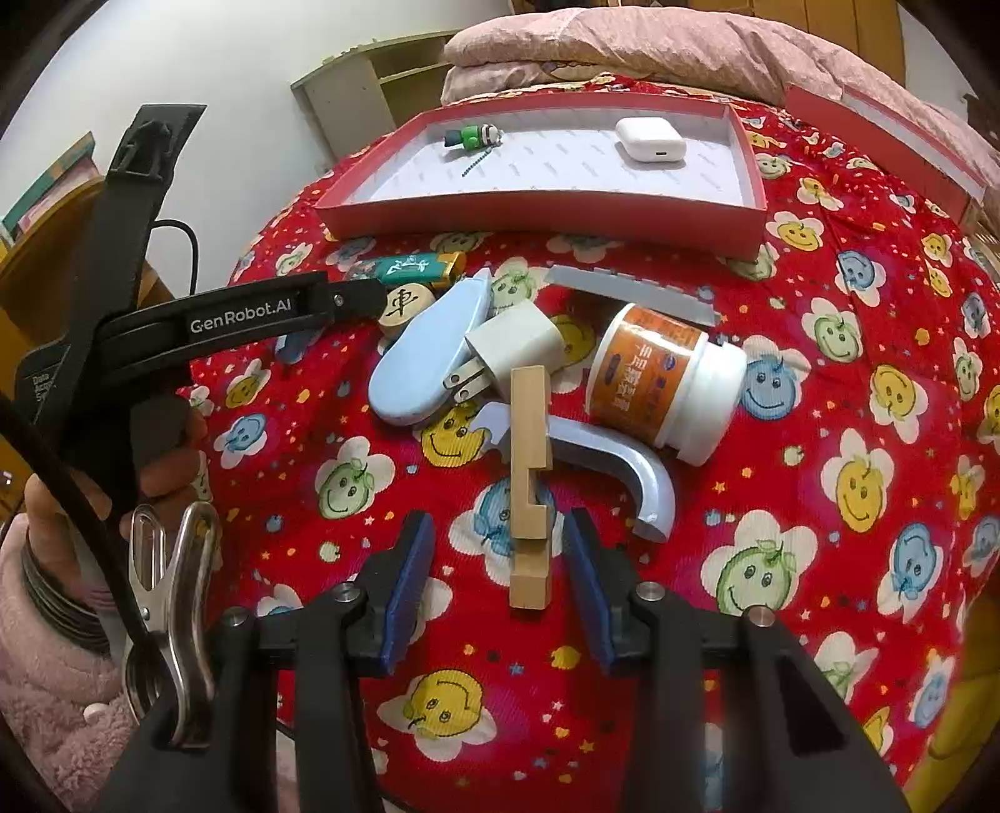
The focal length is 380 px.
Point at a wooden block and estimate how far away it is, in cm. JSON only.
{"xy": [530, 481], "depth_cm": 11.6}
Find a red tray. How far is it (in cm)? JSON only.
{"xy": [536, 216], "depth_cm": 17.7}
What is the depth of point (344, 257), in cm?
23.6
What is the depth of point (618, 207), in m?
0.153
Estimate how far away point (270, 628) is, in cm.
6.4
